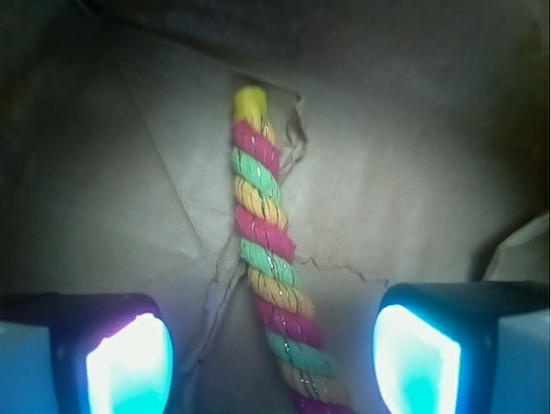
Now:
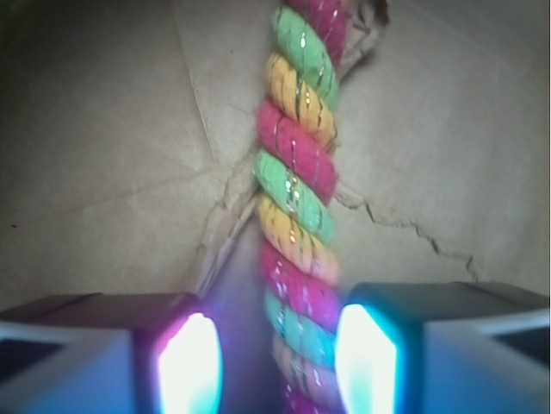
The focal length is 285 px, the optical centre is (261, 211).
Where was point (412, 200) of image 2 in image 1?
[342, 250]
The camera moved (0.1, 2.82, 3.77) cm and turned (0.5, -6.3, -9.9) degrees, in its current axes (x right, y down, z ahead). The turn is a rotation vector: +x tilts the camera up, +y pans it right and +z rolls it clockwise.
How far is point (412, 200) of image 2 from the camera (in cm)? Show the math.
Same point in image 1: (342, 250)
Lens distortion: small
With the camera's turn undone = (342, 250) rotated by (-0.5, 6.3, 9.9) degrees = (368, 271)
Disparity in y = 271 - 200 = 71 px
Pixels from centre = 271 - 211 = 60 px
Depth = (focal length × move down - pixels from centre × move ahead) / disparity = (285 × 2.82 - 60 × 3.77) / 71 = (803.7 - 226.2) / 71 = 577.5 / 71 = 8.1 cm
